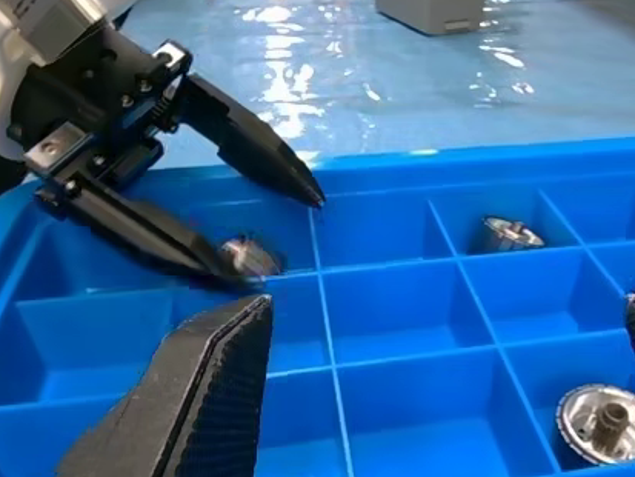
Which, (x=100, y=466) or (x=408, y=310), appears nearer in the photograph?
(x=100, y=466)

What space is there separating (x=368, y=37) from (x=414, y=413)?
0.503 m

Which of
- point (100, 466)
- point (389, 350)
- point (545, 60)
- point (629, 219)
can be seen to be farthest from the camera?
point (545, 60)

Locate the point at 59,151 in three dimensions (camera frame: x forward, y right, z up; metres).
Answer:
(0.223, -0.091, 0.031)

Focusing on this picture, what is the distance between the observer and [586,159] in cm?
26.3

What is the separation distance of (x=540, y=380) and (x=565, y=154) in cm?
11.2

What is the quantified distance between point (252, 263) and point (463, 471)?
0.112 m

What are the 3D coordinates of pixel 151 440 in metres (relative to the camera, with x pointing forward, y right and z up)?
(0.065, -0.017, -0.021)

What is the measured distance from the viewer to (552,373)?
0.647ft

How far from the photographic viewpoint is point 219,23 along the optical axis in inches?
26.81

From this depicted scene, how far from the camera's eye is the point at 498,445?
0.194m

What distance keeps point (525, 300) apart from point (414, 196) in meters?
0.066

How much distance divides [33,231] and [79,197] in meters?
0.039

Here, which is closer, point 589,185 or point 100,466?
point 100,466

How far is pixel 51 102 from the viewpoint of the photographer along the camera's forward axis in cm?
22.5

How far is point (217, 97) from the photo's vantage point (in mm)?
259

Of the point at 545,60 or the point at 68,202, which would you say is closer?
the point at 68,202

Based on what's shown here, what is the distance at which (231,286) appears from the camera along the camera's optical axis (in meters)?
0.227

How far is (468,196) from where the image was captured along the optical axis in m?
0.266

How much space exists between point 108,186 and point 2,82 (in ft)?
0.157

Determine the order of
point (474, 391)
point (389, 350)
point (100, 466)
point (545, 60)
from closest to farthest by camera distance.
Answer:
point (100, 466) < point (474, 391) < point (389, 350) < point (545, 60)

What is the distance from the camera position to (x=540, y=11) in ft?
2.327

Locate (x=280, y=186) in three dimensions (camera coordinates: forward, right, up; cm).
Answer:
(25.3, -1.5, 2.1)
